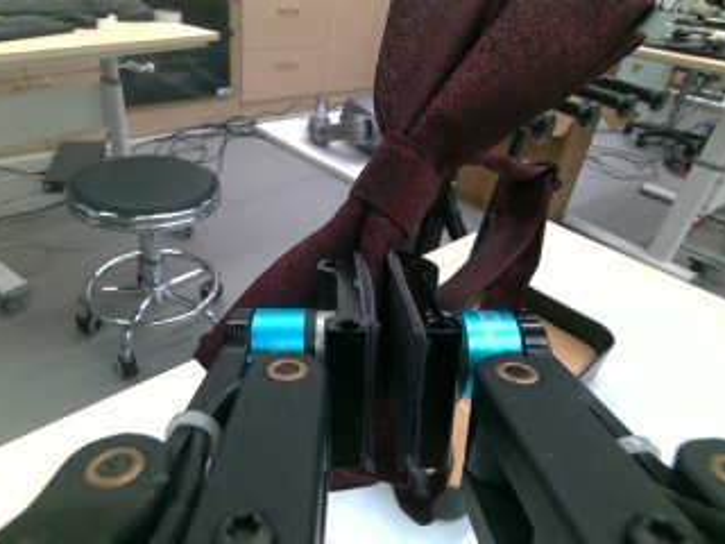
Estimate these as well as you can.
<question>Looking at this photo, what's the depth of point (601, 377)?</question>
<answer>The depth is 37.5 centimetres.</answer>
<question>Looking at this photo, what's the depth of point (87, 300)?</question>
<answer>The depth is 114.5 centimetres.</answer>
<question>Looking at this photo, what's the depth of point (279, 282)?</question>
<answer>The depth is 11.5 centimetres.</answer>
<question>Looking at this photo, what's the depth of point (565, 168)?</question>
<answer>The depth is 193.7 centimetres.</answer>
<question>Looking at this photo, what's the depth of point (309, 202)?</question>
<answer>The depth is 201.3 centimetres.</answer>
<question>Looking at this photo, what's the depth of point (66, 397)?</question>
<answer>The depth is 102.7 centimetres.</answer>
